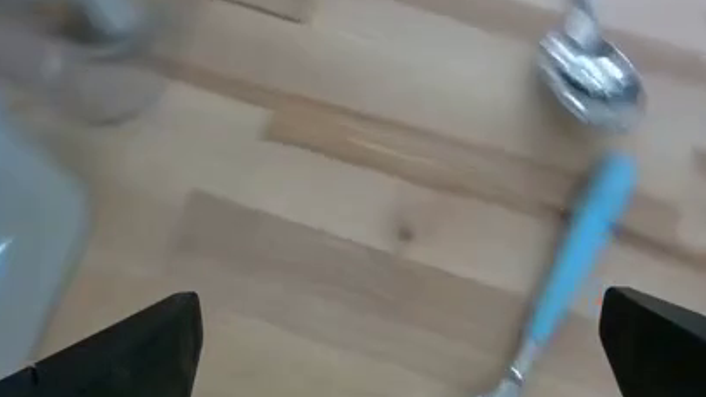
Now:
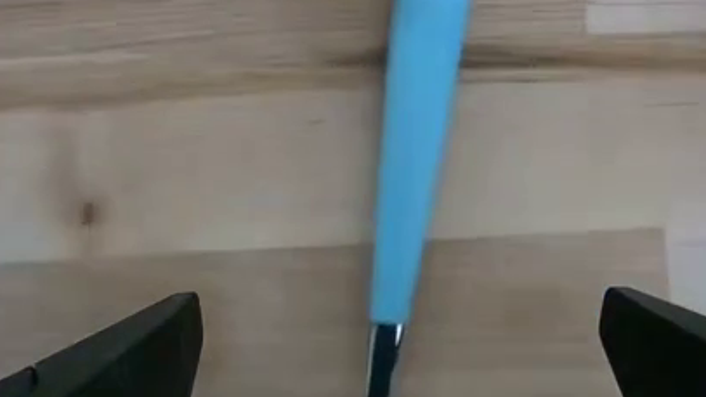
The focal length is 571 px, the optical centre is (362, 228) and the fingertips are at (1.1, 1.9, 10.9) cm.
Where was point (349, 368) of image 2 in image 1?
[503, 354]
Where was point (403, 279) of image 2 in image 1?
[548, 322]
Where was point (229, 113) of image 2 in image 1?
[486, 213]
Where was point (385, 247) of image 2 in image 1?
[544, 304]
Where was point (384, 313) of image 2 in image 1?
[537, 335]
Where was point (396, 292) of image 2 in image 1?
[544, 327]
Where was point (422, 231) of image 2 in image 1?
[567, 305]
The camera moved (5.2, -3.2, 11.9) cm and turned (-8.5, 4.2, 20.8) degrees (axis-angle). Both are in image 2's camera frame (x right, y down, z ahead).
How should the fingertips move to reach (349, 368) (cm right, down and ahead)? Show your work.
Same point in image 1: (503, 354)
Lens distortion: small
Without the rotation = (503, 354) rotated by (8.5, -4.2, -20.8) degrees = (478, 219)
Parallax in y = 219 - 368 = -149 px
Pixels from centre = 219 - 228 = -9 px
Depth = (focal length * move down - pixels from centre * move ahead) / parallax = (571 * (-3.2) - (-9) * 11.9) / (-149) = (-1827.2 - (-107.1)) / (-149) = -1720.1 / (-149) = 11.5 cm
Right of the camera = (x - centre x) * depth / focal length = (349 - 362) * 11.5 / 571 = -0.3 cm
Down from the camera = (y - centre y) * depth / focal length = (368 - 228) * 11.5 / 571 = 2.8 cm
From the fingertips = (right, down, depth) - fingertips = (-0.3, 2.8, 11.5) - (1.1, 1.9, 10.9) = (-1.4, 0.9, 0.6) cm
Between the fingers? maybe
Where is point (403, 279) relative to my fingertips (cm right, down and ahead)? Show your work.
Same point in image 1: (548, 322)
Lens distortion: small
Without the rotation = (548, 322) rotated by (8.5, -4.2, -20.8) degrees = (508, 175)
Parallax in x = 508 - 403 = 105 px
Pixels from centre = 508 - 362 = 146 px
Depth = (focal length * move right - pixels from centre * move ahead) / parallax = (571 * 5.2 - 146 * 11.9) / 105 = (2969.2 - 1737.4) / 105 = 1231.8 / 105 = 11.7 cm
Right of the camera = (x - centre x) * depth / focal length = (403 - 362) * 11.7 / 571 = 0.8 cm
Down from the camera = (y - centre y) * depth / focal length = (279 - 228) * 11.7 / 571 = 1.0 cm
From the fingertips = (right, down, depth) - fingertips = (0.8, 1.0, 11.7) - (1.1, 1.9, 10.9) = (-0.3, -0.9, 0.8) cm
Between the fingers? maybe
